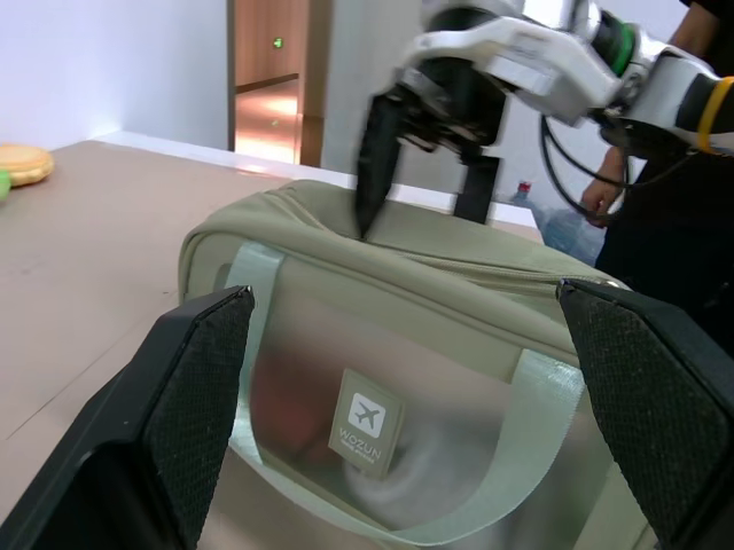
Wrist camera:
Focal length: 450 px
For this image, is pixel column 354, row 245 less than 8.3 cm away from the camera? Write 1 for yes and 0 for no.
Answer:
0
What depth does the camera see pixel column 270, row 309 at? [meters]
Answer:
Approximately 0.221 m.
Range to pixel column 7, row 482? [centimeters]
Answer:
24.5 cm.
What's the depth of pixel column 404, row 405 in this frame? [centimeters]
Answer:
About 19.9 cm.
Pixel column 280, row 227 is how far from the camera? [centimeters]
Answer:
It's 21.8 cm away.
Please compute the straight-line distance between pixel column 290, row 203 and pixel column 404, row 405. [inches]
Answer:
The distance is about 4.9 in.
